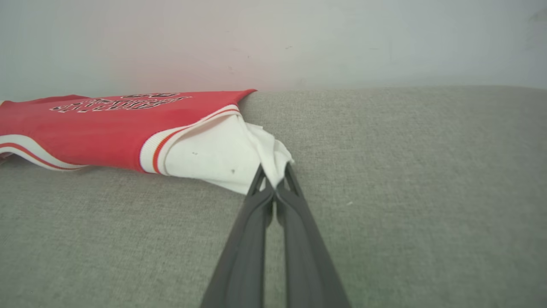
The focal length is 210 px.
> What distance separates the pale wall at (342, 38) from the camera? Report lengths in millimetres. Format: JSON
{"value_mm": 328}
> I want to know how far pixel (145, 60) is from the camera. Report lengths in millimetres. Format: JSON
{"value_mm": 372}
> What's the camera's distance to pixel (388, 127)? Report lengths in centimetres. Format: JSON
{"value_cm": 19.8}
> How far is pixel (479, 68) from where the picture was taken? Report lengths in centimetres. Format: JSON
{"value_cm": 34.8}
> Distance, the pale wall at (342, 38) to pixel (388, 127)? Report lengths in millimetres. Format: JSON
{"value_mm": 204}
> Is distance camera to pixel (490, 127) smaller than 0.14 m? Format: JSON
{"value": false}
